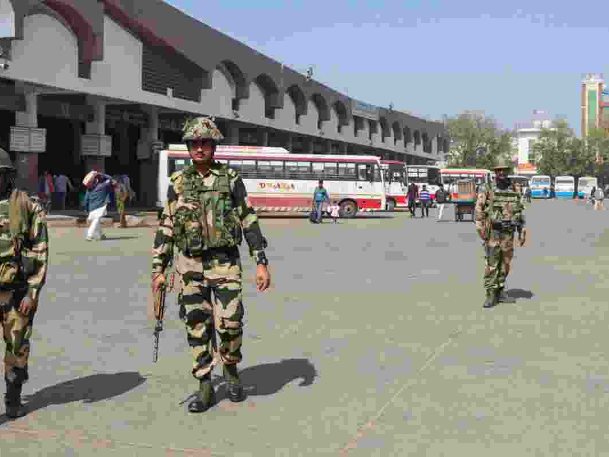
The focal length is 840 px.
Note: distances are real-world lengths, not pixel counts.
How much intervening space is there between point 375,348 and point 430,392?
156 centimetres

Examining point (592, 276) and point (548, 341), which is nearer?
point (548, 341)

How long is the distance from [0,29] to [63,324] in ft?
61.8

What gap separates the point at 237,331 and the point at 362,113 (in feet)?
192

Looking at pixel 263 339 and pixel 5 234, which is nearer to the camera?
pixel 5 234

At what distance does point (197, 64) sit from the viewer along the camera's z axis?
36525 mm

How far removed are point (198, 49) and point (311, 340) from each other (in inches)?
1223

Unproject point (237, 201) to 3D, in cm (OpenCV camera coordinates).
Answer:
(-41, -16, 511)

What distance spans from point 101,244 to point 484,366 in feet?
45.2

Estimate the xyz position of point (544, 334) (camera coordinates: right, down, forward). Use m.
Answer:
(2.19, 0.97, 7.58)

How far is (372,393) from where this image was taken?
5.43 m

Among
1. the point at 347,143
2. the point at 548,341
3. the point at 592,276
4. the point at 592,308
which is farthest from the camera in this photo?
the point at 347,143

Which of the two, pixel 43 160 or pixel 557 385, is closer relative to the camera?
pixel 557 385

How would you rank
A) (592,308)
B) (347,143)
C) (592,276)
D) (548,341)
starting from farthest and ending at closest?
(347,143) > (592,276) > (592,308) > (548,341)

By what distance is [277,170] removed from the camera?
34735 mm

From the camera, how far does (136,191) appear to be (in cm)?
4597

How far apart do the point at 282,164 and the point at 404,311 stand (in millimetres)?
26062

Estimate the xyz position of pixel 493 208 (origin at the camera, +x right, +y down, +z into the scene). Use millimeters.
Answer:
(2177, -227, 9581)

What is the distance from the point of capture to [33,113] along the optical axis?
28.7 metres

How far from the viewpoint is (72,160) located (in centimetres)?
4122

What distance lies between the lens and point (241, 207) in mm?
5119

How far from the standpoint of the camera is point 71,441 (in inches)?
175

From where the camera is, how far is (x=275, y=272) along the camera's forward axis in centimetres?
1300
